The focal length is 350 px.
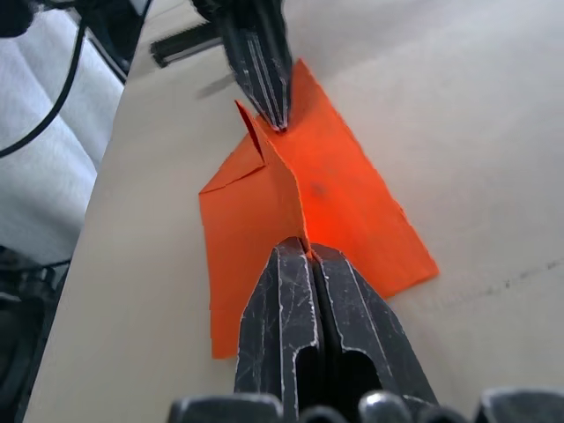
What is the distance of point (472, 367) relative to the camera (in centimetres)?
7.9

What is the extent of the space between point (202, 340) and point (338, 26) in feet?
0.568

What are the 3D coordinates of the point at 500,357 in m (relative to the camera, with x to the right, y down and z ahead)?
(0.050, 0.034, 0.078)

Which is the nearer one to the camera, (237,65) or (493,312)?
(493,312)

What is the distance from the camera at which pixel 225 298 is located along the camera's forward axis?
117 millimetres

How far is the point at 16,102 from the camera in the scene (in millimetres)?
417

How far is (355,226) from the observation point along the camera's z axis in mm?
114

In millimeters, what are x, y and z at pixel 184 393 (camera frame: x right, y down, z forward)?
(-29, 55, 102)

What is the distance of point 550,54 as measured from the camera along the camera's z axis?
4.86 inches

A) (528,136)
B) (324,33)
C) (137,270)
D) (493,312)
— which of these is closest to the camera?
(493,312)

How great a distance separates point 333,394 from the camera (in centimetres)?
6.3

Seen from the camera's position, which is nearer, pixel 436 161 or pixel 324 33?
pixel 436 161

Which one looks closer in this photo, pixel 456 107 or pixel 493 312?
pixel 493 312

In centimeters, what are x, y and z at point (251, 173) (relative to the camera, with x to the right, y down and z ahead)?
(-1.3, -1.5, 14.5)

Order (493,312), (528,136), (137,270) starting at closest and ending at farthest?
(493,312)
(528,136)
(137,270)

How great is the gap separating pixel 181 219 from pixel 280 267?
0.266ft

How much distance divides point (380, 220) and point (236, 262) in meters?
0.050

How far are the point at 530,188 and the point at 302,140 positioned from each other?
8.4 centimetres

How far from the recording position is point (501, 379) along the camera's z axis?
0.076 metres

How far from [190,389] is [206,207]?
7.0 cm

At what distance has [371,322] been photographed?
0.065m

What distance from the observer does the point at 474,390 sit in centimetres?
7.7
